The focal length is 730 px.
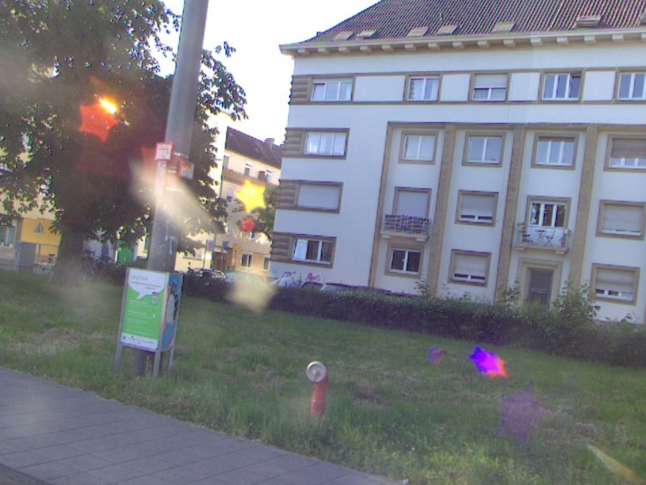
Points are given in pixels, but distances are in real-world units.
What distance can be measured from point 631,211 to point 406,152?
12782mm

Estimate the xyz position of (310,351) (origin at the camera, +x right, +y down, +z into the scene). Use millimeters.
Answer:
(-235, 1967, 13467)

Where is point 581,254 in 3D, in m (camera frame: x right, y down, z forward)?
(12.86, 0.57, 35.83)

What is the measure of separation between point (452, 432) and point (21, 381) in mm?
4407

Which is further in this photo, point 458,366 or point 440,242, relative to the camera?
point 440,242

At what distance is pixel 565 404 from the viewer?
10461 mm

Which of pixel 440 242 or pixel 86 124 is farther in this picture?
pixel 440 242

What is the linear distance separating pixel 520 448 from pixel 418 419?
4.53 feet

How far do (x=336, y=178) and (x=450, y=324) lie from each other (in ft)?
72.9

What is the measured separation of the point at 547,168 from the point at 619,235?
4876mm

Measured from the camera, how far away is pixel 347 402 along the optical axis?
25.3ft

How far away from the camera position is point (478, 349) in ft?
65.5

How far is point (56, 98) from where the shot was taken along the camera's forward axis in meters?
19.0

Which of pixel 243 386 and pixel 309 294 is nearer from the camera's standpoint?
pixel 243 386

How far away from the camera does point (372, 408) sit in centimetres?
858

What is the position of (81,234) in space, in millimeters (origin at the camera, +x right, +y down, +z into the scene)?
(-7439, -213, 22663)

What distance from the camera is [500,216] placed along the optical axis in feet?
127

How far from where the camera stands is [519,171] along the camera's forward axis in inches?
1492

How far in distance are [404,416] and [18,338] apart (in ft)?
18.5

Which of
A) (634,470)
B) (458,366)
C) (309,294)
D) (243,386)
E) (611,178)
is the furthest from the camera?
(611,178)

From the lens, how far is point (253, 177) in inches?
2960

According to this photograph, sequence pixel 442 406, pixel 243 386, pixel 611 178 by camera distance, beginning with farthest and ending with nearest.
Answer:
1. pixel 611 178
2. pixel 442 406
3. pixel 243 386

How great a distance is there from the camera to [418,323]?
2267 centimetres
